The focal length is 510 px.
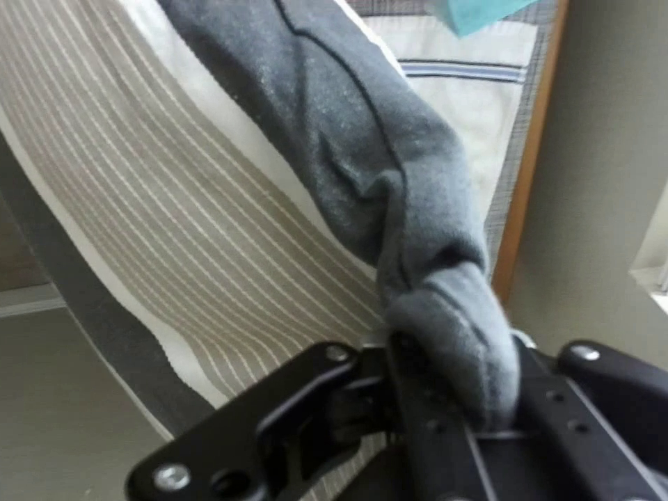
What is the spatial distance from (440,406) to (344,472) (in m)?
0.040

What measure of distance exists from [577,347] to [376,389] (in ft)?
0.161

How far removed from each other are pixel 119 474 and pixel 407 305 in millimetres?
940

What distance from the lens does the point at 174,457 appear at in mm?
87

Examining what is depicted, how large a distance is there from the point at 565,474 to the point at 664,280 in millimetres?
587

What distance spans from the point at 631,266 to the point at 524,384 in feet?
1.874

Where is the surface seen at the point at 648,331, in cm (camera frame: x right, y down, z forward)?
(36.2, 9.3, 58.5)

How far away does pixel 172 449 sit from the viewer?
3.51 inches

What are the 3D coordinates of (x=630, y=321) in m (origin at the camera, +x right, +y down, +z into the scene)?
(0.354, 0.084, 0.605)

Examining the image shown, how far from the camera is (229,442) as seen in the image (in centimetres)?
9.1

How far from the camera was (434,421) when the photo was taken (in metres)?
0.090

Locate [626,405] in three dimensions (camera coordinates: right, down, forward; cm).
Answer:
(6.2, 3.3, 10.8)

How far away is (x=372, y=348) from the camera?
0.128 meters

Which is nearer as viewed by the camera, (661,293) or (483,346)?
(483,346)

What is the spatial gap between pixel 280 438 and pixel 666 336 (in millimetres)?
604

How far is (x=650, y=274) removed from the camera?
0.581m

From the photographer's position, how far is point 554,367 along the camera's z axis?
0.379 feet

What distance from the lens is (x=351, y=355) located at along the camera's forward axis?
0.388ft

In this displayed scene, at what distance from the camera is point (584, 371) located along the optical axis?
114 millimetres
